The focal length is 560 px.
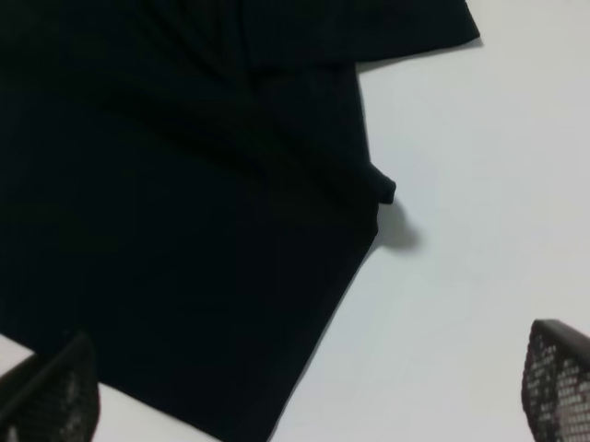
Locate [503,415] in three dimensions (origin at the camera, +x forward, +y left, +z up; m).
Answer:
(0.346, -0.126, -0.119)

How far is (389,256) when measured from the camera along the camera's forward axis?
1.226 feet

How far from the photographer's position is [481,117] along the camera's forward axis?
401 millimetres

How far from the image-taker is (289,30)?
0.41 m

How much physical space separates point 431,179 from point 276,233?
11.4 centimetres

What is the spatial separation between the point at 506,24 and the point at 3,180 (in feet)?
1.23

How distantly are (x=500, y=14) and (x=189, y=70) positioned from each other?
235mm

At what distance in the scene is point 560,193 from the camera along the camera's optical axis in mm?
385

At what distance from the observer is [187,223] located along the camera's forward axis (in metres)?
0.38

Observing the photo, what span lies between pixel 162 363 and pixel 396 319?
15.0 centimetres

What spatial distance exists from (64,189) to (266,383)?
0.19 meters

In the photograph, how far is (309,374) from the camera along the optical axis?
0.35m

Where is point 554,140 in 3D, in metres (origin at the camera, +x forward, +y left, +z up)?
(0.396, -0.180, 0.057)

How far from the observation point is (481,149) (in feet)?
1.29

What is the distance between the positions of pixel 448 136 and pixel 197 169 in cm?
17.7

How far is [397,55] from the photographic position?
412 millimetres

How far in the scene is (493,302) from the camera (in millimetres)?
364

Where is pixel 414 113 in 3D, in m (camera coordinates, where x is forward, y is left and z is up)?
(0.403, -0.084, 0.077)
